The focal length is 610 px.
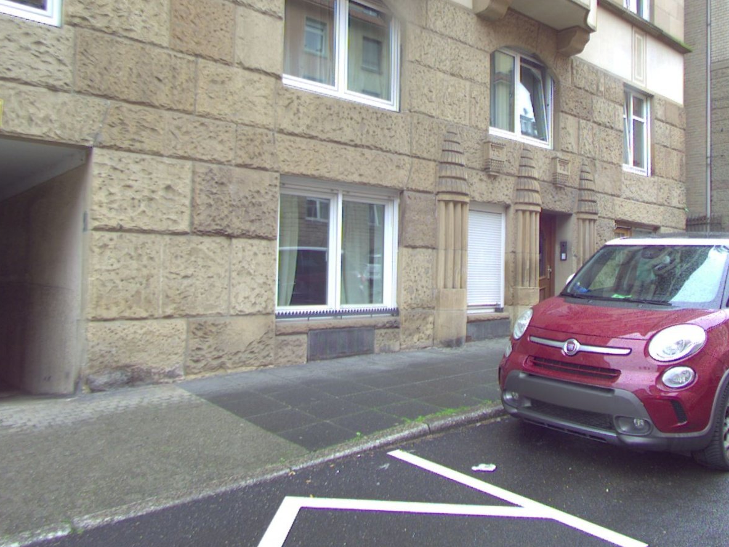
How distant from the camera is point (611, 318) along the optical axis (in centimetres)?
445

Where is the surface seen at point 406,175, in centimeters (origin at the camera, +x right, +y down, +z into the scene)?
(58, -131, 844)

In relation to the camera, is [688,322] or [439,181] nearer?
[688,322]

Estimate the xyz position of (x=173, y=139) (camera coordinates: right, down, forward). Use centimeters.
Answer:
(-198, -134, 634)

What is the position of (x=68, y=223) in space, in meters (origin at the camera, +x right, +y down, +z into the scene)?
(-3.14, -0.51, 6.54)

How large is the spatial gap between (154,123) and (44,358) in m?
3.00

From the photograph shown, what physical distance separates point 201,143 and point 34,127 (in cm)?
160

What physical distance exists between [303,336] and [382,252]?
6.31 feet

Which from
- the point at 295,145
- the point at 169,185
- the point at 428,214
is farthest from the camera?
the point at 428,214

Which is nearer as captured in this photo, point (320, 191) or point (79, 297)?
point (79, 297)

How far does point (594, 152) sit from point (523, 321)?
25.0ft

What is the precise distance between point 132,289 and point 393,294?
365 centimetres

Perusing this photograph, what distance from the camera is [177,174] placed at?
252 inches

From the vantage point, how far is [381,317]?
8.24 meters

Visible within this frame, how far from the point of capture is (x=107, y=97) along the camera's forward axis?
5.94m

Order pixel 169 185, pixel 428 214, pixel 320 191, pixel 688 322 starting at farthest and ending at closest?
pixel 428 214 > pixel 320 191 > pixel 169 185 > pixel 688 322

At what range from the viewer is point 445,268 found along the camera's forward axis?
887 centimetres

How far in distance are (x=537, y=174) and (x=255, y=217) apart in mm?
5378

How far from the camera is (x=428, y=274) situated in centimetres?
876

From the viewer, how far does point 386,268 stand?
8.56 metres

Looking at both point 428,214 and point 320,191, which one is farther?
point 428,214

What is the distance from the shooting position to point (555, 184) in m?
10.8

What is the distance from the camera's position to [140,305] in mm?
6190
